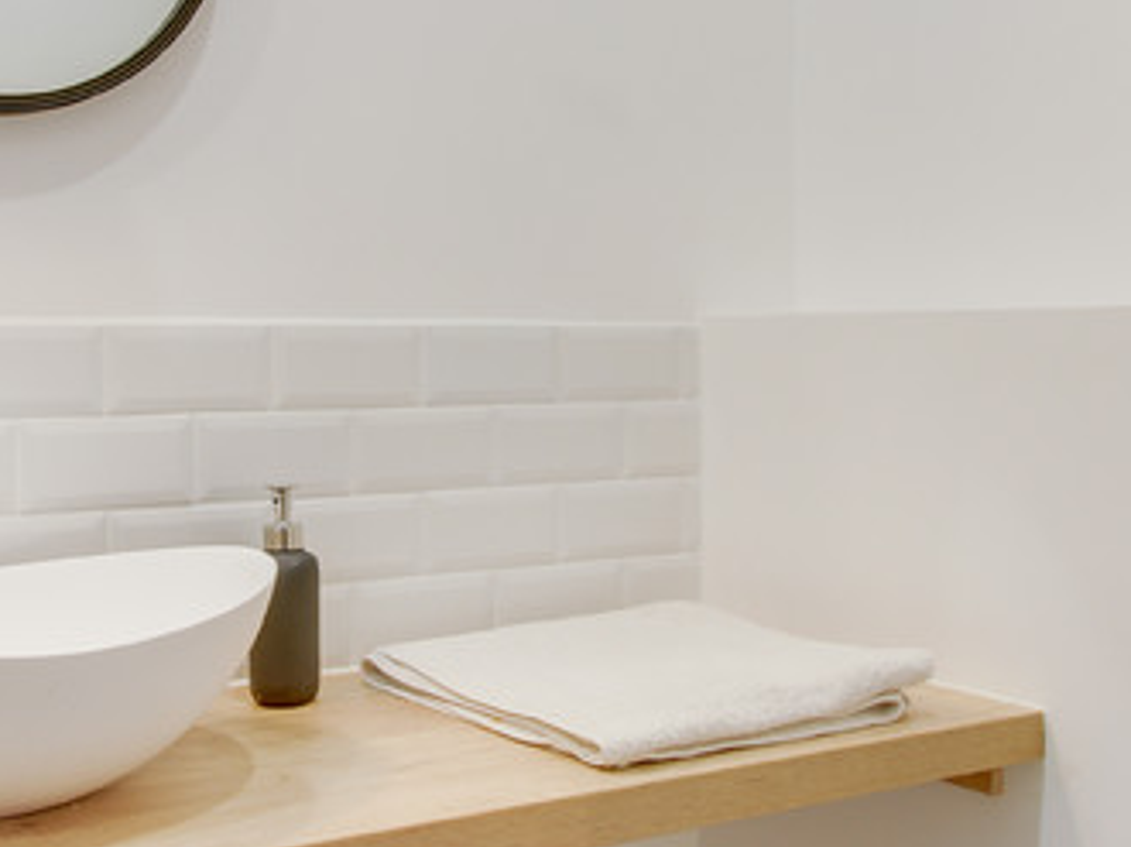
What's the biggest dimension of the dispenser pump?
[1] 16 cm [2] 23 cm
[1] 16 cm

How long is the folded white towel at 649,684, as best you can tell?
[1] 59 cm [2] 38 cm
[2] 38 cm

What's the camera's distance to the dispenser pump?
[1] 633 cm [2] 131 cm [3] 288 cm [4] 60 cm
[2] 131 cm

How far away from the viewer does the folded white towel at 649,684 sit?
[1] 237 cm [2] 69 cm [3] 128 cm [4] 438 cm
[3] 128 cm

